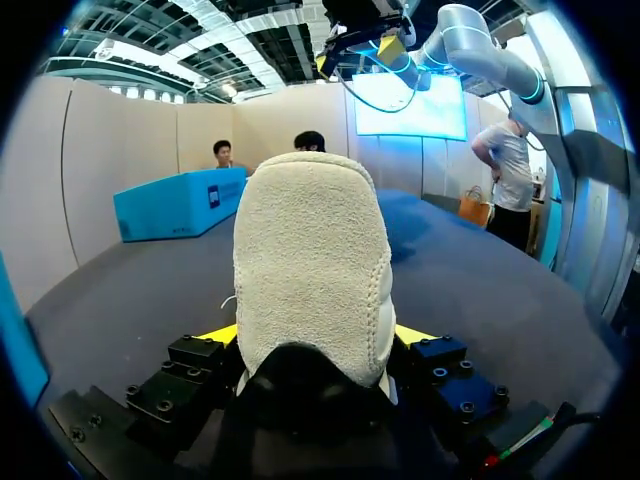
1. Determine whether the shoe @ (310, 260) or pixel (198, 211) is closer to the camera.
The shoe @ (310, 260)
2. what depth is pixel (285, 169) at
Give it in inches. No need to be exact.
~3 inches
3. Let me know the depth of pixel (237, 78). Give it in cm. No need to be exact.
~358 centimetres
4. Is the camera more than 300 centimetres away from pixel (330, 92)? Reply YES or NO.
NO
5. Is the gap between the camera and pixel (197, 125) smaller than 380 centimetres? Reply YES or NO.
YES
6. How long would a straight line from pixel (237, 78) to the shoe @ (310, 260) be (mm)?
~5600 millimetres
